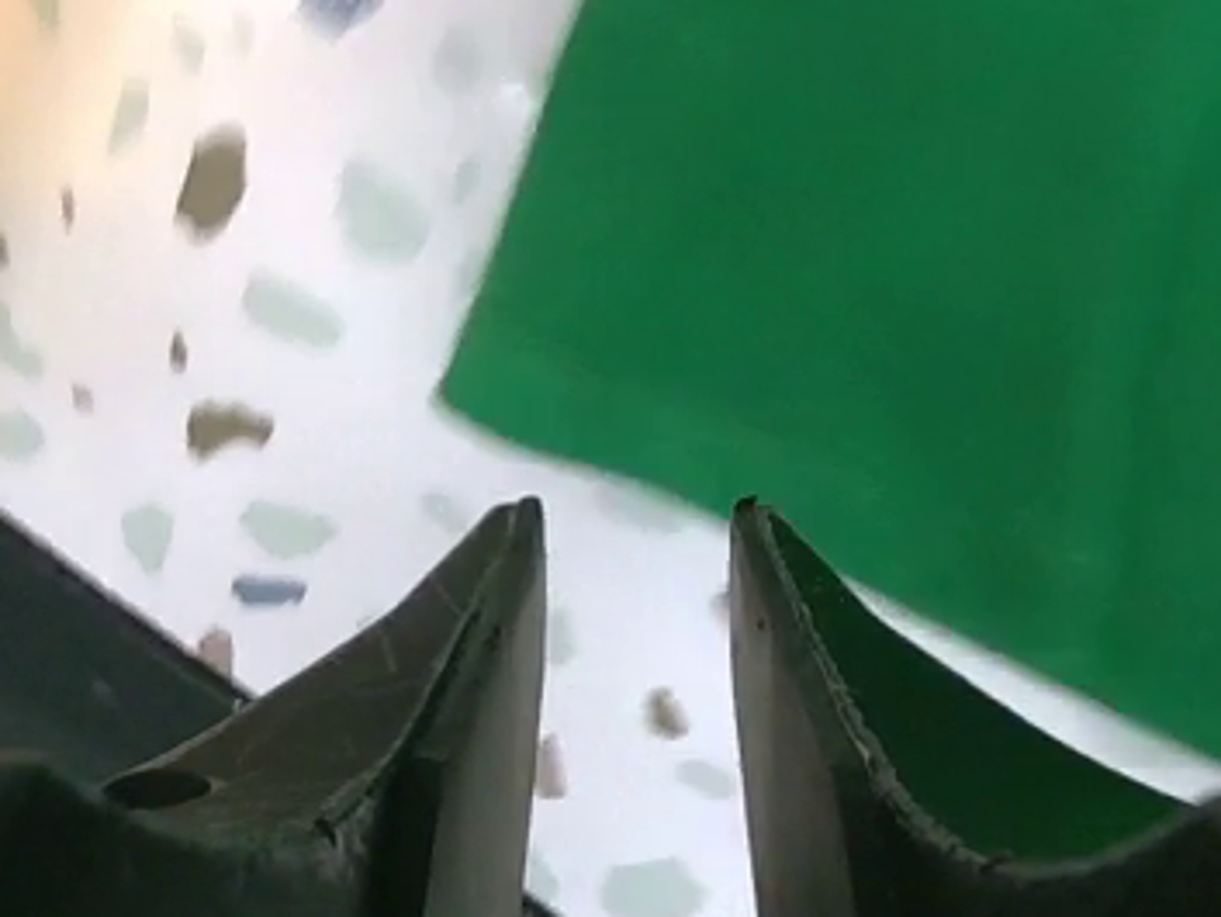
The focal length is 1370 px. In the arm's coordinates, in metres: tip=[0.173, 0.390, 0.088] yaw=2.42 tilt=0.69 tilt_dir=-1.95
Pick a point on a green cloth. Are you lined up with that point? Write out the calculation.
Green cloth: at (1129, 164)
Spot straight below the gripper: (769, 370)
Error right in the image ≈ 0.055 m
Error up in the image ≈ 0.036 m
Image right, in the arm's axes = (cos(yaw), sin(yaw)) = (cos(2.42), sin(2.42)) = (-0.751, 0.661)
Image up, in the arm's axes = (-sin(yaw), cos(yaw)) = (-0.661, -0.751)
Move = error right · image right + error up · image up = 0.055 · (-0.751, 0.661) + 0.036 · (-0.661, -0.751) = (-0.065, 0.009) m
New position = tip + move = (0.173, 0.390) + (-0.065, 0.009) = (0.108, 0.399) m
Distance to move = √((-0.065)² + 0.009²) = 0.066 m
Lined up (within 0.02 m)? 0.066 ≥ 0.02, so no
